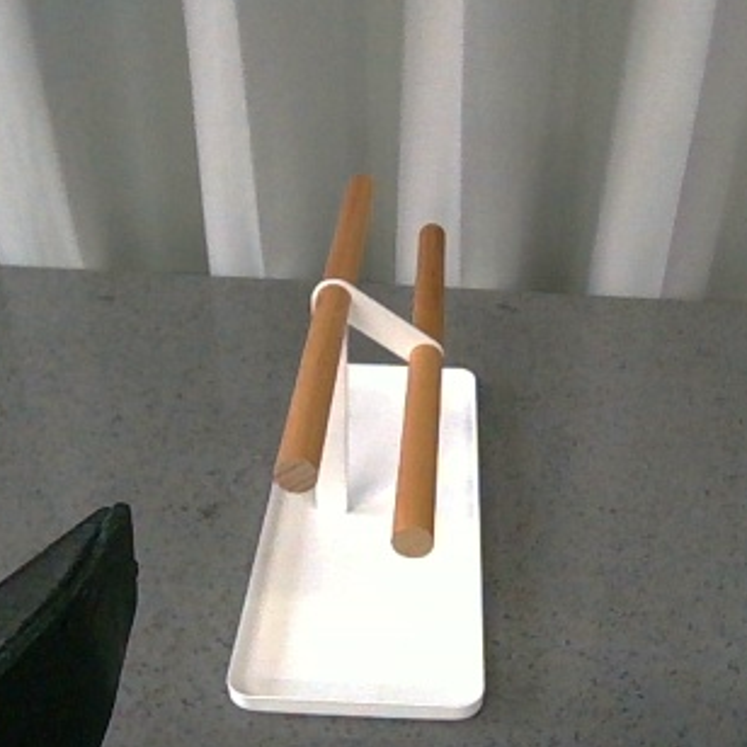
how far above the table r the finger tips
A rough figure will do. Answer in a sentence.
To bring its tips level with the table, the hand must descend 27 centimetres.
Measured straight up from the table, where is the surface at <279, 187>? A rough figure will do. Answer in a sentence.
Measured up from the table, the surface at <279, 187> is at 8 centimetres.
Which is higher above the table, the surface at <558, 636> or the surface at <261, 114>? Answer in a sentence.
The one that's higher is the surface at <261, 114>.
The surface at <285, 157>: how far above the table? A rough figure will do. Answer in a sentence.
Relative to the table, the height of the surface at <285, 157> is 10 centimetres.
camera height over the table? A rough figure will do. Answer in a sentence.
The camera is 34 centimetres above the table.
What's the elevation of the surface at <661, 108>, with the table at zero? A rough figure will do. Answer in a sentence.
Measured up from the table, the surface at <661, 108> is at 15 centimetres.
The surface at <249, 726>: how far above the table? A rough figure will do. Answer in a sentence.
Measured up from the table, the surface at <249, 726> is at 0 centimetres.
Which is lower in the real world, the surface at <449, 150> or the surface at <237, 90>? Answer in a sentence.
Of the surface at <449, 150> and the surface at <237, 90>, the surface at <449, 150> is lower.
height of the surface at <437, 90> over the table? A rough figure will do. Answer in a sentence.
Measured up from the table, the surface at <437, 90> is at 15 centimetres.
